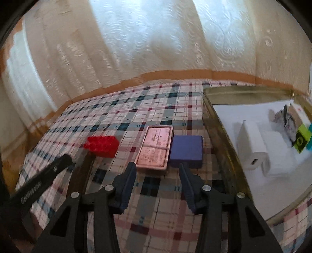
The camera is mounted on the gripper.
**Does the white charger located at [252, 144] sit beyond the 40 millimeters mark from the camera? Write 1 for yes and 0 for no.**
1

**What's the distance from my viewpoint to point [67, 136]?**
267 millimeters

**Which is closer to the camera if you compare point [87, 148] and the purple block located at [186, 151]?**
the purple block located at [186, 151]

